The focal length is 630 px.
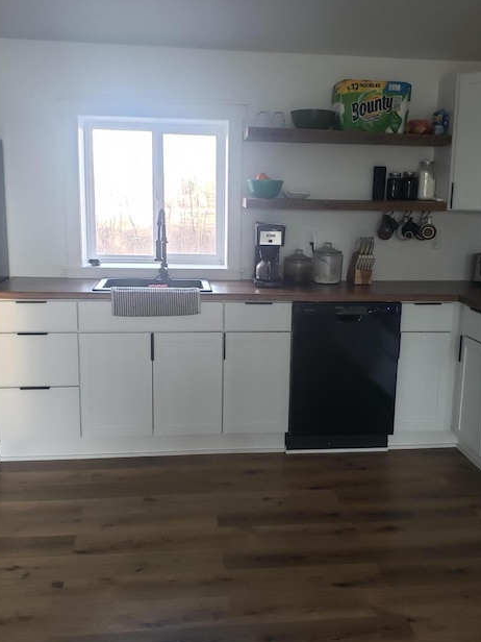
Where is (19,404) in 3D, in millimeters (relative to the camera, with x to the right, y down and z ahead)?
(-1141, 433, 3325)

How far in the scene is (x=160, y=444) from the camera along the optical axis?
3.50 m

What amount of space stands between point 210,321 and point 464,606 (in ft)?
5.89

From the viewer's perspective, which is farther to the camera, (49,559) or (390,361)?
(390,361)

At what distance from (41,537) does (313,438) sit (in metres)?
1.52

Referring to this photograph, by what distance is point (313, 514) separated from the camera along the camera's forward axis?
2.86m

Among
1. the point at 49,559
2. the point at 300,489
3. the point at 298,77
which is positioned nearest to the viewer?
the point at 49,559

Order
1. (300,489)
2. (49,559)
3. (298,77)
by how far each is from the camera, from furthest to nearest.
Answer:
(298,77) → (300,489) → (49,559)

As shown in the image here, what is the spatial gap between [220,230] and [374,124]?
1095mm

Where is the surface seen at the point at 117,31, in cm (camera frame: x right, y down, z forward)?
(-66, -155, 342)

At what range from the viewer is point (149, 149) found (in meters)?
3.78

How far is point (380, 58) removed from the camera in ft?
12.2

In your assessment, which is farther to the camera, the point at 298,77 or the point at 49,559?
the point at 298,77

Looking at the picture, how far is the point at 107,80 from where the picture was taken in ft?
11.8

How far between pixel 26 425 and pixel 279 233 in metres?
1.70

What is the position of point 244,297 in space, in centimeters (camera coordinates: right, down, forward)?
(2, -12, 332)

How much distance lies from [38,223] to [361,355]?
199 cm

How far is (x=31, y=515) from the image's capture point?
2.84m

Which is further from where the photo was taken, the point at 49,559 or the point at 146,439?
the point at 146,439

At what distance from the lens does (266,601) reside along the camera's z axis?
2234 millimetres

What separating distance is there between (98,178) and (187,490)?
6.22ft

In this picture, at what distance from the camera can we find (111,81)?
11.8 feet

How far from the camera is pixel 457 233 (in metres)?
3.92
